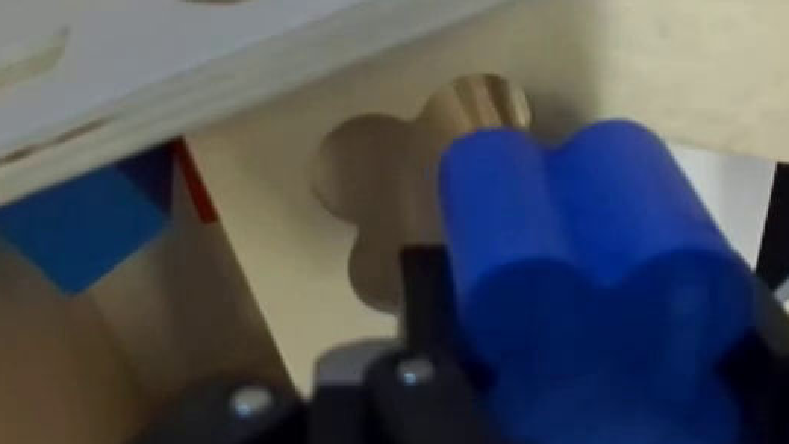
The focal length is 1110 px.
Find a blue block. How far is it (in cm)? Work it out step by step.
Location: (601, 278)
Endpoints: (459, 311), (749, 292)
Apparent size = √((749 − 459)² + (311 − 292)²) = 291 px
True size ≈ 3.7 cm
Distance from the camera = focal length × true size ÷ apparent size = 1110 × 3.7 ÷ 291 = 14.1 cm
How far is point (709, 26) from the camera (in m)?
0.183
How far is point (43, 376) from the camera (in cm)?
26.0
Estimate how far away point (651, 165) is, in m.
0.161
